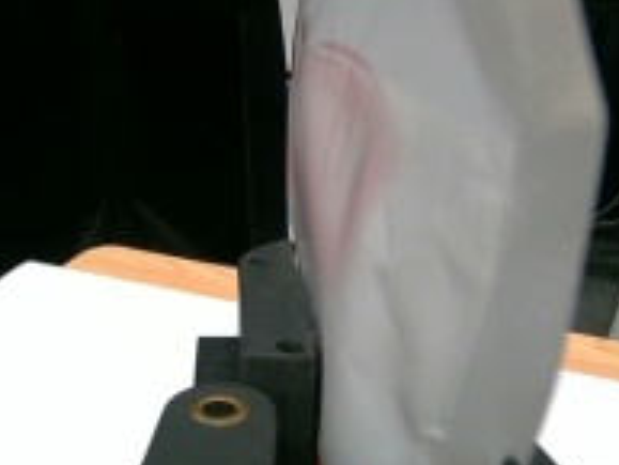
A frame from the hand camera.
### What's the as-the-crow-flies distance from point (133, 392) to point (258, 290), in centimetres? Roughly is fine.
30

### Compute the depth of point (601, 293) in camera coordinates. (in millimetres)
1665

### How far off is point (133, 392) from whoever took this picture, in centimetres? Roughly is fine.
38

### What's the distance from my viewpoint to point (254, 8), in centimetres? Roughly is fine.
117

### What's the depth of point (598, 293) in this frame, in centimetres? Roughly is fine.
167

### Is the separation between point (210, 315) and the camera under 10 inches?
no

